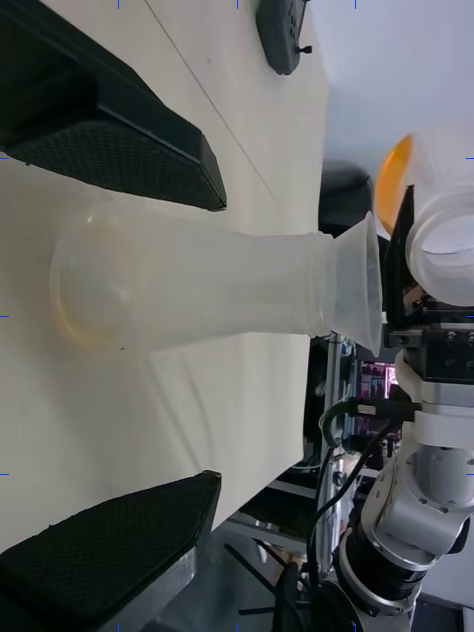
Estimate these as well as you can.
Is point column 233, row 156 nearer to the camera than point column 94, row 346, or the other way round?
Point column 94, row 346.

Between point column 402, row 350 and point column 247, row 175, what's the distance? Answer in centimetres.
27.8 cm.

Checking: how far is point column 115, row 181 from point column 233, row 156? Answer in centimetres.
34.6 cm.

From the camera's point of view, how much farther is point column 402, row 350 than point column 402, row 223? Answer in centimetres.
3.4 cm.

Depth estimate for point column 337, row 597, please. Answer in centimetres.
29.7 cm.

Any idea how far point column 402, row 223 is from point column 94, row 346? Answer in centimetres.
18.1 cm.

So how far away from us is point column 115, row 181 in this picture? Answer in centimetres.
7.8 cm.

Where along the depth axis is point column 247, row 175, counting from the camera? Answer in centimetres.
43.2 cm.

